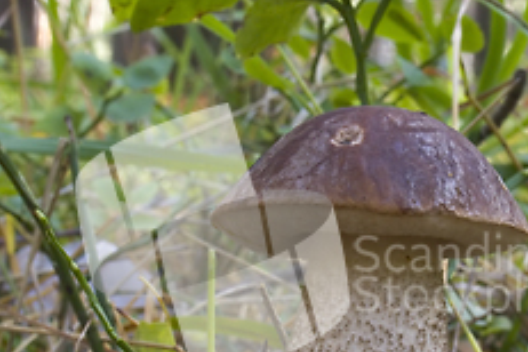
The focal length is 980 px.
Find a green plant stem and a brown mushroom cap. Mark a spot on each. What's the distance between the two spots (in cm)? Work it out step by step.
Green plant stem: at (21, 184), depth ≈ 26.8 cm
Brown mushroom cap: at (376, 184), depth ≈ 22.6 cm
Offset in the image plane ≈ 9.6 cm
Depth offset = 26.8 - 22.6 = 4.2 cm
Straight-line distance = sqrt(offset in the image plane^2 + depth offset^2) = sqrt(9.6^2 + 4.2^2) = 10.5 cm
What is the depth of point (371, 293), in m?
0.25
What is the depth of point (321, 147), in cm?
23.5
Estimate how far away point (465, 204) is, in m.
0.23
